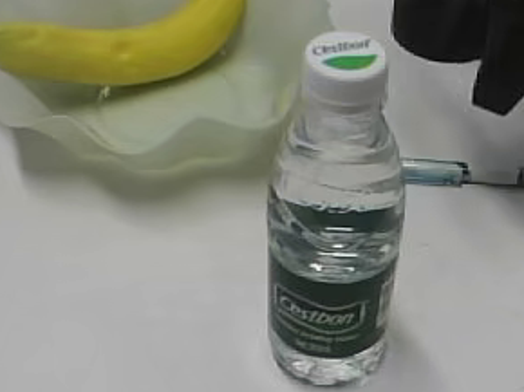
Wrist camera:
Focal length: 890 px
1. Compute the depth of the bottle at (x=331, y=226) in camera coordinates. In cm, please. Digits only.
35.4
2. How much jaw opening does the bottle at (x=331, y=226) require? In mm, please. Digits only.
55
